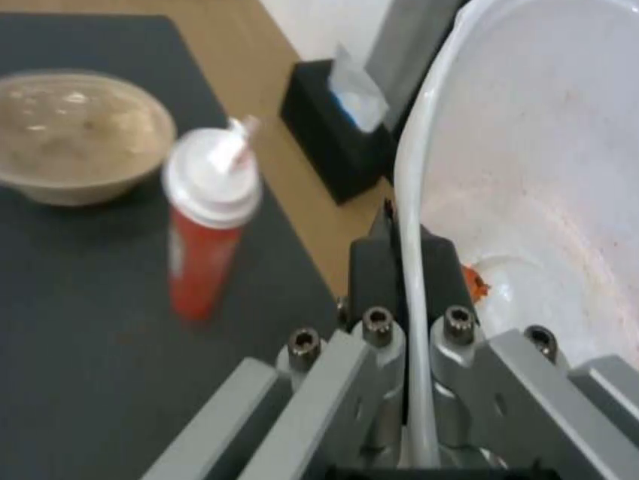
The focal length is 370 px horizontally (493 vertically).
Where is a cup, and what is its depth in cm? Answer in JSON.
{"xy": [211, 179], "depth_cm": 34.3}
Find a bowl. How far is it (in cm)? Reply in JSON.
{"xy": [83, 136], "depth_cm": 48.8}
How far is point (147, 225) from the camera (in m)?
0.499
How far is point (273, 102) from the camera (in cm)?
74.3
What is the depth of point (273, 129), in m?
0.707
